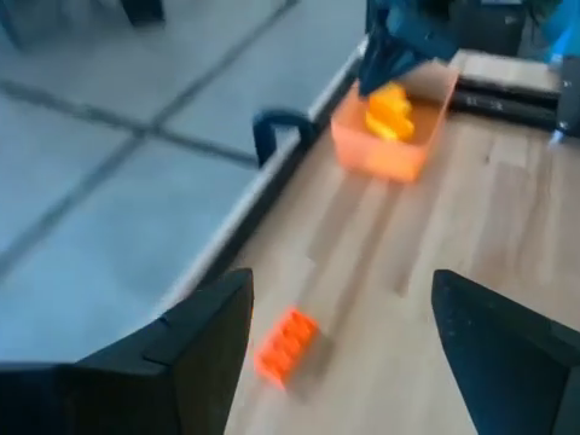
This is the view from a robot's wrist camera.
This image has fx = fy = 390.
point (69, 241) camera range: 170.3 cm
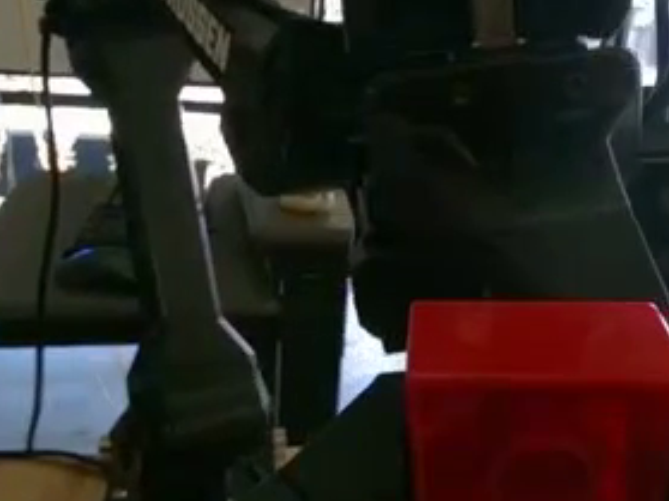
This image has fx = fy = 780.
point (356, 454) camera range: 7.9 cm
